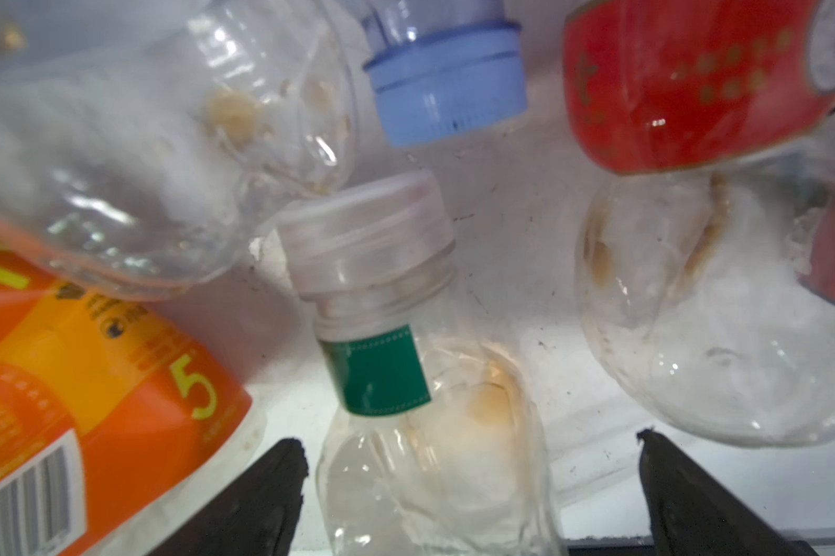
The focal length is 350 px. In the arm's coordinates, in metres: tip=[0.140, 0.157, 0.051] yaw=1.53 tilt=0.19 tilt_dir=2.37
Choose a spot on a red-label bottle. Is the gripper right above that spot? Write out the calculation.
Red-label bottle: pixel (695, 73)
Going straight down, the gripper lands at: (450, 356)
Offset right in the image ≈ 0.041 m
Offset up in the image ≈ 0.087 m
Image right, in the arm's axes = (cos(yaw), sin(yaw)) = (cos(1.53), sin(1.53)) = (0.041, 0.999)
Image up, in the arm's axes = (-sin(yaw), cos(yaw)) = (-0.999, 0.041)
Move = offset right × image right + offset up × image up = 0.041 × (0.041, 0.999) + 0.087 × (-0.999, 0.041) = (-0.085, 0.045) m
New position = tip + move = (0.140, 0.157) + (-0.085, 0.045) = (0.055, 0.202) m
Length of the move = √((-0.085)² + 0.045²) = 0.096 m
Lined up (within 0.02 m)? 0.096 ≥ 0.02, so no
